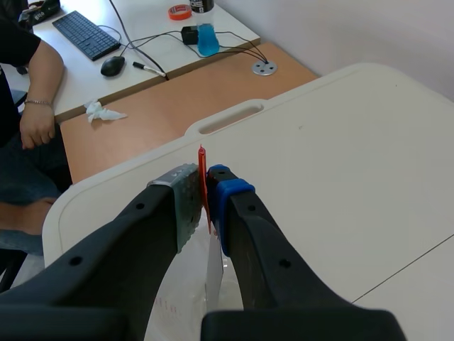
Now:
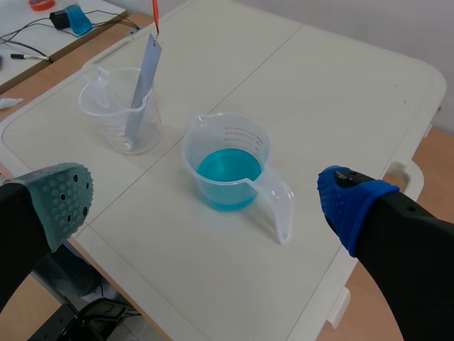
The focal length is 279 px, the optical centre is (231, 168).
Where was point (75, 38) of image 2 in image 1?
[198, 58]
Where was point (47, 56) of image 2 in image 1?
[164, 72]
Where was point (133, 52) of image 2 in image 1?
[256, 130]
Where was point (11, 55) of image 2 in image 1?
[133, 63]
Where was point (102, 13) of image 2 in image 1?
[233, 36]
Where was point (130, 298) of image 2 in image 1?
out of view
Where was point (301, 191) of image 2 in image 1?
out of view
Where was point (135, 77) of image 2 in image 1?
hidden
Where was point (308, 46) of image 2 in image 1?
out of view
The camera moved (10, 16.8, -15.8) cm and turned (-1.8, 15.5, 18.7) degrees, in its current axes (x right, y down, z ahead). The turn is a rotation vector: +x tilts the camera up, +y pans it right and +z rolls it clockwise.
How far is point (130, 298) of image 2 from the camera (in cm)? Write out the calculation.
Same point in image 1: out of view, so can't triangulate
Estimated depth ≈ 28.9 cm
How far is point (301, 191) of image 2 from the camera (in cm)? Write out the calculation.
Same point in image 1: out of view, so can't triangulate
Estimated depth ≈ 34.6 cm
